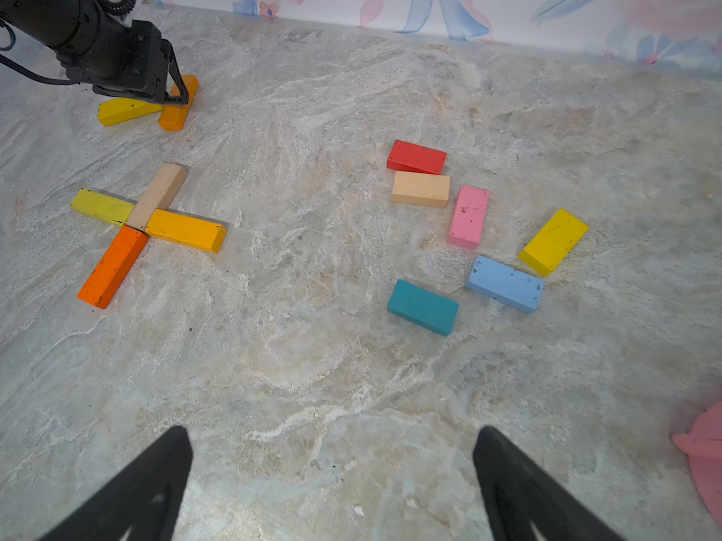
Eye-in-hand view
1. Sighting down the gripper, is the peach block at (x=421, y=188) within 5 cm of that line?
No.
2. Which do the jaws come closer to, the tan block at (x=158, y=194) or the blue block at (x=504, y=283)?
The blue block.
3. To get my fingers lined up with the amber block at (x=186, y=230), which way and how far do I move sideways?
Left 17.0 cm.
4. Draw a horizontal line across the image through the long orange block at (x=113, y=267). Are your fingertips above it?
No.
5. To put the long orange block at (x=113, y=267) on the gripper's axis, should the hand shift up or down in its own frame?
Down.
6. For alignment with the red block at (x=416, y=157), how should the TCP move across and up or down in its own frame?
Right 9.0 cm and up 4.2 cm.
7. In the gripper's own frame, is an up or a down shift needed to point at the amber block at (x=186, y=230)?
Down.
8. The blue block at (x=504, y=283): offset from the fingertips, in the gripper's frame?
Right 15.6 cm, down 4.9 cm and forward 18.8 cm.
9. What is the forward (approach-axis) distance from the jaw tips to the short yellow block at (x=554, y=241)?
21.1 cm.
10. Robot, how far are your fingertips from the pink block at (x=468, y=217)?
27.6 cm.
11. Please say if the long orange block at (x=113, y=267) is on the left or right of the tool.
Left.
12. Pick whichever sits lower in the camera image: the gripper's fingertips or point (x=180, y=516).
Point (x=180, y=516).
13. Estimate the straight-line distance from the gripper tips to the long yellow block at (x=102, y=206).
41.5 cm.
